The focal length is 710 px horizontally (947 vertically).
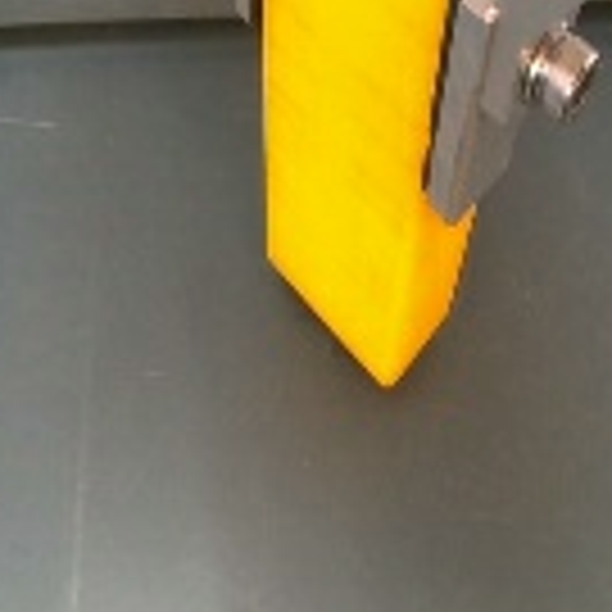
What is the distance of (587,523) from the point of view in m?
0.19

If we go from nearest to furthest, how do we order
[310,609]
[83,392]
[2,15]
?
[310,609] < [83,392] < [2,15]

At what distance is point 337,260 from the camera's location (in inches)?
6.77

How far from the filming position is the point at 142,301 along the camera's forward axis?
0.696ft

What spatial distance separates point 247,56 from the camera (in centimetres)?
25.3

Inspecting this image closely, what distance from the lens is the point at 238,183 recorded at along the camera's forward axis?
9.07 inches

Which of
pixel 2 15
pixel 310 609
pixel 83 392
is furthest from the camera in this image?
pixel 2 15

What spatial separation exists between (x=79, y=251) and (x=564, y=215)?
15.4 centimetres

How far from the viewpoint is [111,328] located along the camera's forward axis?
20.8 cm

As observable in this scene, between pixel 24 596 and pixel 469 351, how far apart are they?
127mm

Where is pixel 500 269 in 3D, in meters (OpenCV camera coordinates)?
(0.060, -0.009, 0.219)

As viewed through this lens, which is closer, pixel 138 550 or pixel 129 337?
pixel 138 550

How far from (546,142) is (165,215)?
13.0 centimetres

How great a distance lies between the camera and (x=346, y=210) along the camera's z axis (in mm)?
159

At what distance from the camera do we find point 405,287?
0.518 feet

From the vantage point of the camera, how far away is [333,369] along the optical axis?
20.5 centimetres

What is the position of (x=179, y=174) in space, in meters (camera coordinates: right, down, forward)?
(-0.041, -0.033, 0.231)

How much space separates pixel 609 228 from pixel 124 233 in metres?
0.15

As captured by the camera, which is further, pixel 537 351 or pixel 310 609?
pixel 537 351

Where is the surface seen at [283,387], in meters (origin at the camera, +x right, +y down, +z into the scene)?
(-0.006, 0.017, 0.202)

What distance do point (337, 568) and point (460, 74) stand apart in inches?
4.29

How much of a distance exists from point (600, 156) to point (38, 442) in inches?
7.47
